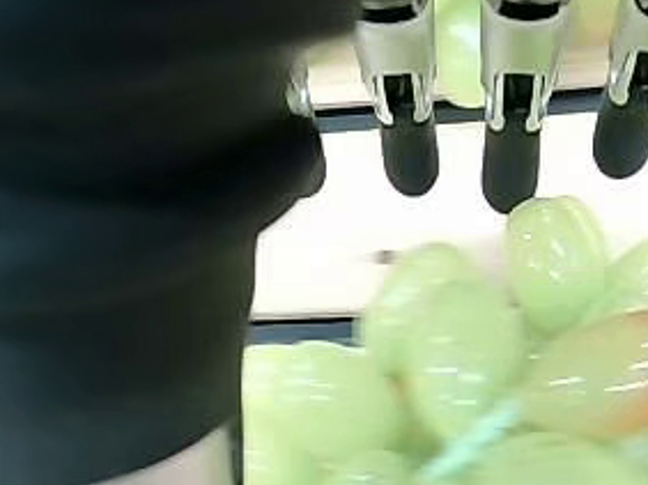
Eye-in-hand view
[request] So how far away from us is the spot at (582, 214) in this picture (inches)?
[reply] ~6.4 inches
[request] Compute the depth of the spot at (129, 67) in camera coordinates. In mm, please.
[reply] ~47 millimeters
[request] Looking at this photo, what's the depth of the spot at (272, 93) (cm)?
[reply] ~5.7 centimeters
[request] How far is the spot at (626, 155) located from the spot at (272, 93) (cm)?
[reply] ~12.1 centimeters
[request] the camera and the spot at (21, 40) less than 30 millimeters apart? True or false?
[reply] false
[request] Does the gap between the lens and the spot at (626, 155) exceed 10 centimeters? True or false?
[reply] true
